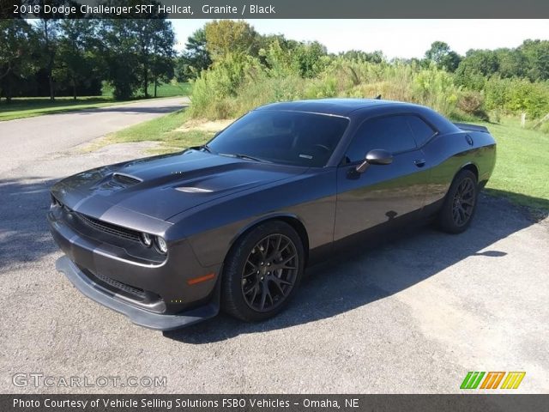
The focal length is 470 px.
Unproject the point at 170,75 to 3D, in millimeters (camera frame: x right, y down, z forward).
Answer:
(-13113, -16351, 59125)

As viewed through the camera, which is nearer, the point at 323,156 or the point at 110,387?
the point at 110,387

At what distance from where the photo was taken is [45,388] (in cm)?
267

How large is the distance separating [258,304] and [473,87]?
29.5m

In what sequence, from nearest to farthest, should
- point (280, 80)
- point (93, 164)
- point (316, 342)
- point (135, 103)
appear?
1. point (316, 342)
2. point (93, 164)
3. point (280, 80)
4. point (135, 103)

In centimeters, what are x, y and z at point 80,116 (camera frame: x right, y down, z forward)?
(-978, -451, 2366)

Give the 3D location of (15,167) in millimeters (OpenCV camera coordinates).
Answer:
(-4880, -720, 8867)

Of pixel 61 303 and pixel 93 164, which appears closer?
pixel 61 303

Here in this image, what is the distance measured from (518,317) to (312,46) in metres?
19.5

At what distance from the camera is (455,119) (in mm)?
18422

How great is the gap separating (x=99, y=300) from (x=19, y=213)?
333 centimetres

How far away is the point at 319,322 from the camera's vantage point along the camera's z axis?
11.3 feet

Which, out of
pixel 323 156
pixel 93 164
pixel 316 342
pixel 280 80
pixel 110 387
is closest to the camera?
pixel 110 387

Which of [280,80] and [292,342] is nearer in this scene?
[292,342]

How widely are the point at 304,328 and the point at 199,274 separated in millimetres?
903

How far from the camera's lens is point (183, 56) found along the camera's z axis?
2726 inches

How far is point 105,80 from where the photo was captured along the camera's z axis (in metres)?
51.6

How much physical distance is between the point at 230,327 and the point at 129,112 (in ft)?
81.9

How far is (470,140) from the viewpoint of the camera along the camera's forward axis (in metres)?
5.45

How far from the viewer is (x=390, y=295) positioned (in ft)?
12.8

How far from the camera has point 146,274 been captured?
290 centimetres

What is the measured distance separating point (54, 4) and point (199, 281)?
43056 mm

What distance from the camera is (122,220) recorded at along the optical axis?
2998 mm
